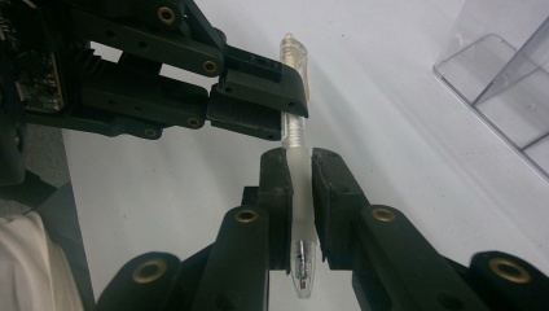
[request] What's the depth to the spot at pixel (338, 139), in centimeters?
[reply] 21.2 cm
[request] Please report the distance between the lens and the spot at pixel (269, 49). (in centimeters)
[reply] 25.6 cm
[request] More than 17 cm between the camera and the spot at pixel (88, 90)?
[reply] No
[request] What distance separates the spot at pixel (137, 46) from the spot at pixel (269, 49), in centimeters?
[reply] 17.3 cm
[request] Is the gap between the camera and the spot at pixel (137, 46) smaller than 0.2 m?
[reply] Yes
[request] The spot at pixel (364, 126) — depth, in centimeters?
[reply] 21.2 cm
